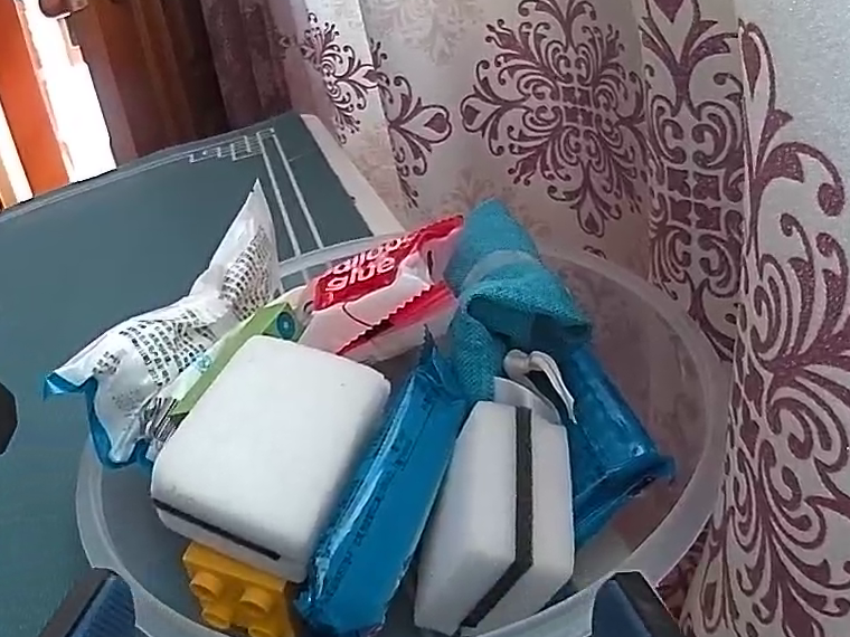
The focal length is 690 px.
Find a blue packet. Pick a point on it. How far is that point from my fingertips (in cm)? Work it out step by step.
Where the fingertips would meet: at (365, 577), depth: about 12.9 cm
Blue packet: at (367, 548), depth: about 16.9 cm
Ahead = object depth - fingertip depth = 16.9 - 12.9 = 4.0 cm
Right of the fingertips: about 0.1 cm
Down from the fingertips: about 0.4 cm
Distance = sqrt(ahead^2 + right^2 + down^2) = sqrt(4.0^2 + 0.1^2 + 0.4^2) = 4.0 cm
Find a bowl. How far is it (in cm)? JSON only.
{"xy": [652, 351], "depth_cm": 25.2}
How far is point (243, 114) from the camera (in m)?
1.126
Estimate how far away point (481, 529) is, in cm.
16.2
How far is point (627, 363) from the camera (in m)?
0.263
